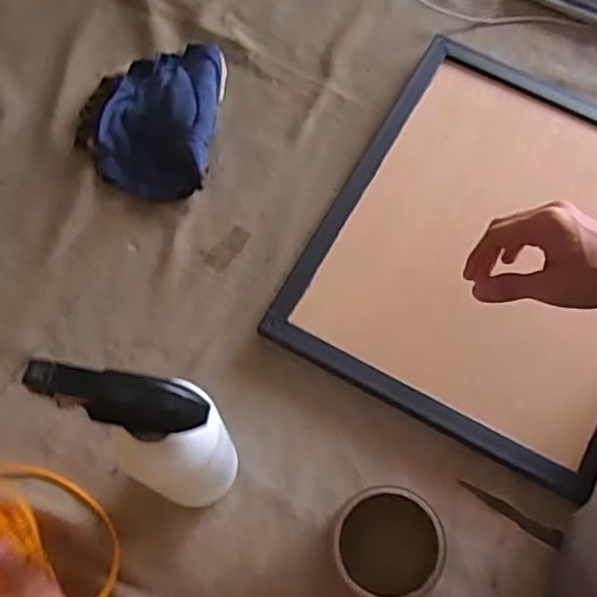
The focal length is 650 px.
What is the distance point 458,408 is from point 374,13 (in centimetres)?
43.3

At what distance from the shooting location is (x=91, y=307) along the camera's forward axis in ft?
1.941

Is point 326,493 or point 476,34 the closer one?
point 326,493

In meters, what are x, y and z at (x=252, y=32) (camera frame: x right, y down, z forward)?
(-0.047, -0.276, 0.700)

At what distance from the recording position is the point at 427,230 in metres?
0.594

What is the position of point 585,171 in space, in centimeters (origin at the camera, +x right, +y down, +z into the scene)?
(27.7, -12.1, 62.3)

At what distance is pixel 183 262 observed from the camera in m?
0.611

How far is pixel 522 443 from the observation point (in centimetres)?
53.2

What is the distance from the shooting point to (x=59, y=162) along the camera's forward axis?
2.116 ft

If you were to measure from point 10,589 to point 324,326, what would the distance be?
0.306 metres

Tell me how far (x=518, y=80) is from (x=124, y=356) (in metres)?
0.469

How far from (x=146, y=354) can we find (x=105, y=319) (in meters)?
0.051

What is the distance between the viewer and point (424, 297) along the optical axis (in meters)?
0.573

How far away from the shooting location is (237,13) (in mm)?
708

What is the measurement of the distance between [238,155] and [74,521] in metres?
0.365

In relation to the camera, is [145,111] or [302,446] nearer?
[302,446]

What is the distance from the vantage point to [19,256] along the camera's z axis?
61.1 centimetres

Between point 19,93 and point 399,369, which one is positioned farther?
point 19,93

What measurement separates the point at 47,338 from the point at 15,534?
167mm

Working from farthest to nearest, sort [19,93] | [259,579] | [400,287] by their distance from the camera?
[19,93], [400,287], [259,579]

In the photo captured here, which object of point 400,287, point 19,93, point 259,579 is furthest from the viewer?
point 19,93

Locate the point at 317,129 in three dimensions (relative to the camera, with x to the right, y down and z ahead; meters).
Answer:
(0.020, -0.167, 0.656)

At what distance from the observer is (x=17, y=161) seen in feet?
2.114
